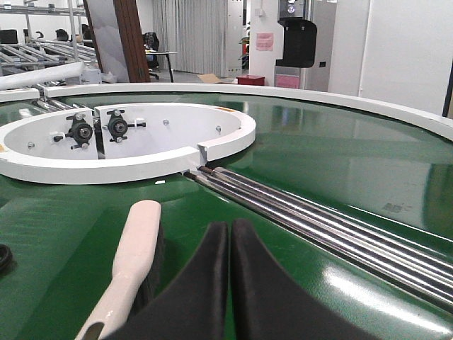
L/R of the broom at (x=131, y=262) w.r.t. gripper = left
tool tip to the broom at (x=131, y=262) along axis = 16 cm
